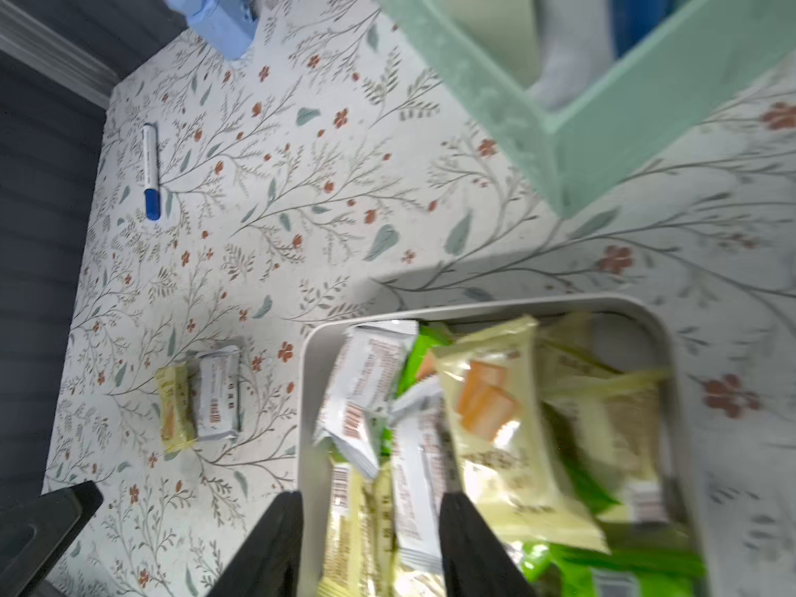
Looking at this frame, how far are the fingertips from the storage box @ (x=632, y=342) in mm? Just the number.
163
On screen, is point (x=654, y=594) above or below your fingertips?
below
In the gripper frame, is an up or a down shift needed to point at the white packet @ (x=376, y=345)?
down
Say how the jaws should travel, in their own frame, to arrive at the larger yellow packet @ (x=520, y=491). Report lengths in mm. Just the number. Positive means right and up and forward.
[+59, -38, +35]
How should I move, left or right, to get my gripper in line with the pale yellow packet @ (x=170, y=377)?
left
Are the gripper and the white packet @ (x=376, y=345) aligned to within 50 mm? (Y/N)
Y
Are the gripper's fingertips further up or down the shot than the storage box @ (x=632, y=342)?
down
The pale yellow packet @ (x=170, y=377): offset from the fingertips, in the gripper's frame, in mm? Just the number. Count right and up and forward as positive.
[-206, -128, +224]
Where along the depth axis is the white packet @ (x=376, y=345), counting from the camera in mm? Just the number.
217
